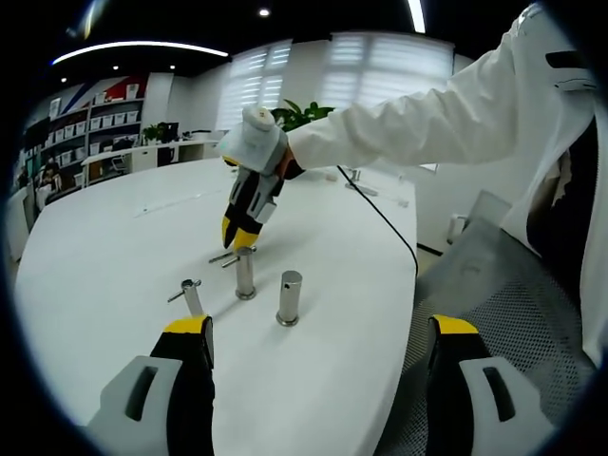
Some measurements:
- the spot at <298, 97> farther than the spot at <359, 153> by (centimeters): 216.3
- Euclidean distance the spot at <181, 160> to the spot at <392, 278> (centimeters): 400.4
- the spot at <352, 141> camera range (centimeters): 24.8
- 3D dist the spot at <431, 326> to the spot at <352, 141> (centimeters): 23.5
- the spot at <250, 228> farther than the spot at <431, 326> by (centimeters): 17.5
